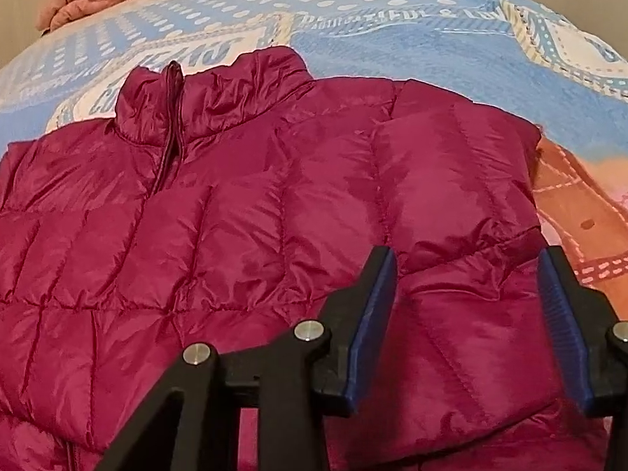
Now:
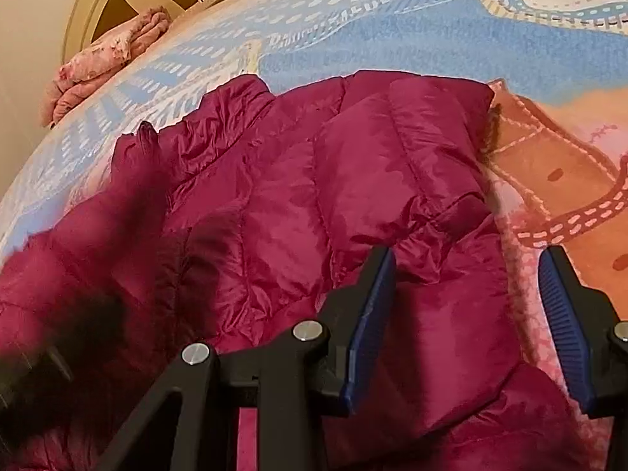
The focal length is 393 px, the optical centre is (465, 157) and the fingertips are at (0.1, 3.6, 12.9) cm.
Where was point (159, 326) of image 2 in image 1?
[173, 284]
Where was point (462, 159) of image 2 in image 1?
[527, 194]
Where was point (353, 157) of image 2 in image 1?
[423, 166]
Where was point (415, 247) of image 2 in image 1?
[479, 264]
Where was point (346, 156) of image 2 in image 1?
[415, 164]
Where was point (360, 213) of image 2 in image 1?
[429, 222]
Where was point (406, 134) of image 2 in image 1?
[480, 158]
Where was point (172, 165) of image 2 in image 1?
[194, 115]
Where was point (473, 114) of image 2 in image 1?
[528, 154]
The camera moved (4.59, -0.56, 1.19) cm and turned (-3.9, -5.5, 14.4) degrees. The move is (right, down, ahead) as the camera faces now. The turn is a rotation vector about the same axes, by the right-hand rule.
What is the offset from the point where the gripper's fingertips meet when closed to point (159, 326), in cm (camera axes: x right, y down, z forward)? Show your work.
Same point in image 1: (173, 284)
Lens distortion: too large to triangulate
Estimated depth ≈ 12.9 cm
Right of the camera ≈ -14.3 cm
Down from the camera ≈ 7.9 cm
From the fingertips = (right, down, depth) − fingertips = (-14.3, 7.9, 12.9) − (0.1, 3.6, 12.9) = (-14.4, 4.3, 0.0) cm
Is that point where the fingertips would close? no
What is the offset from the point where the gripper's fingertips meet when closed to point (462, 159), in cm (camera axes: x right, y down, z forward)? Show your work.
Same point in image 1: (527, 194)
Lens distortion: small
With the camera's turn undone = (527, 194) rotated by (3.9, 5.5, -14.4) degrees = (570, 146)
Shift in x = 570 − 462 = 108 px
Pixels from centre = 570 − 465 = 105 px
Depth = (focal length × move right − pixels from centre × move ahead) ÷ shift = (393 × 4.59 − 105 × 1.19) ÷ 108 = (1803.87 − 124.95) ÷ 108 = 1678.92 ÷ 108 = 15.5 cm
Right of the camera = (x − centre x) × depth ÷ focal length = (462 − 465) × 15.5 ÷ 393 = -0.1 cm
Down from the camera = (y − centre y) × depth ÷ focal length = (159 − 157) × 15.5 ÷ 393 = 0.1 cm
From the fingertips = (right, down, depth) − fingertips = (-0.1, 0.1, 15.5) − (0.1, 3.6, 12.9) = (-0.2, -3.5, 2.6) cm
Is that point where the fingertips would close? no
